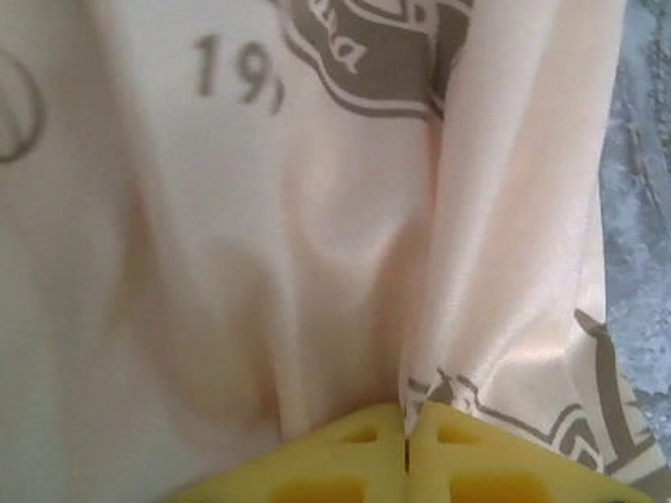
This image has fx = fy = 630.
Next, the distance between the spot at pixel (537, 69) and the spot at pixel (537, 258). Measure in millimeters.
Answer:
Best guess: 30 millimeters.
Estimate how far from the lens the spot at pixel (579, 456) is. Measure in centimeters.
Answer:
Estimated at 10.6 centimeters.
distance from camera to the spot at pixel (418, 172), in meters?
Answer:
Close to 0.092 meters.
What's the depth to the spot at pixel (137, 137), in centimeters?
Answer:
Depth: 7.7 centimeters.
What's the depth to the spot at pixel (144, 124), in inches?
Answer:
Roughly 3.0 inches from the viewpoint.
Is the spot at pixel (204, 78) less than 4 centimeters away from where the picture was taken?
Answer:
no
